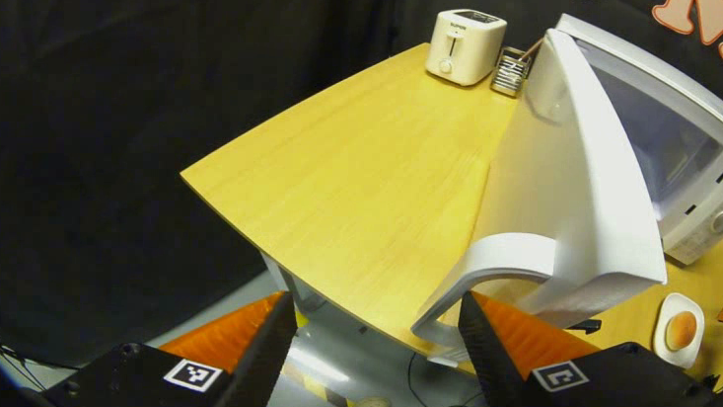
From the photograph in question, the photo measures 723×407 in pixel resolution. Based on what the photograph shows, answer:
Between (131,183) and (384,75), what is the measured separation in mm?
586

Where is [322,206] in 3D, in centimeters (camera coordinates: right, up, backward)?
(-4.9, -0.6, -39.2)

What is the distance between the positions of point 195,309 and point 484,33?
3.787 feet

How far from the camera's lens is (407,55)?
733mm

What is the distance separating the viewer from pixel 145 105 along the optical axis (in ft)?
1.38

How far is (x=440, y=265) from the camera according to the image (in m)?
0.34

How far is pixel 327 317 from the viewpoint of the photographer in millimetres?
1066

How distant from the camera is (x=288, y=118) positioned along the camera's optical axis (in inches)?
19.89

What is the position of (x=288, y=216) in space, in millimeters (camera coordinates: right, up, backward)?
(-89, -20, -377)

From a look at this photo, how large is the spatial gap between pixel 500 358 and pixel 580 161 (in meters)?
0.10

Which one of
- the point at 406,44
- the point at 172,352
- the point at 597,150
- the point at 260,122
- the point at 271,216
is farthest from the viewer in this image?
the point at 406,44

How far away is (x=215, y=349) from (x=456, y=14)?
0.75m

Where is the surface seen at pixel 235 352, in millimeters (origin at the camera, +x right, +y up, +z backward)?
(-43, -59, -91)

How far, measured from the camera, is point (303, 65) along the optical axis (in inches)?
25.85

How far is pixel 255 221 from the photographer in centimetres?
36.8

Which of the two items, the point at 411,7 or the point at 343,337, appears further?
the point at 343,337

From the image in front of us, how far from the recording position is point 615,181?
0.10 meters

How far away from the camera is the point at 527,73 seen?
587 millimetres

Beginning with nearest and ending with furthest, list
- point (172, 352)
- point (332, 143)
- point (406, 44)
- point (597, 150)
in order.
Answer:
point (172, 352)
point (597, 150)
point (332, 143)
point (406, 44)

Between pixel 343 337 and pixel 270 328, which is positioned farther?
pixel 343 337

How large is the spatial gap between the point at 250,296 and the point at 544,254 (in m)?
1.18

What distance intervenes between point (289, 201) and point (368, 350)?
2.819 ft
